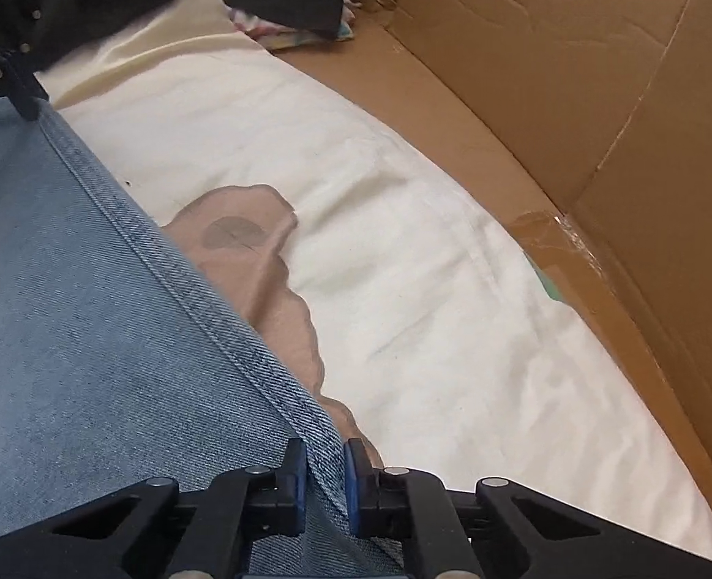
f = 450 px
Input: Is it point (x=139, y=151) or point (x=116, y=17) that's farther from the camera?
Output: Point (x=116, y=17)
Input: From where this photo was taken, how far away is point (x=158, y=182) (millimetres)?
Output: Approx. 245 millimeters
Input: what is distance of point (x=360, y=122) to the camera
Measure in millimetres.
Output: Approx. 302 millimeters
Input: How much distance lies between point (x=116, y=17) and point (x=158, y=182), point to point (millimetres)?
Output: Approx. 219 millimeters
Input: How do point (x=134, y=567) and point (x=506, y=11) compare, which is closer to the camera?
Output: Point (x=134, y=567)
Input: Tell me the distance between the camera and point (x=599, y=531). Measure in millimetres.
Output: Approx. 65 millimeters
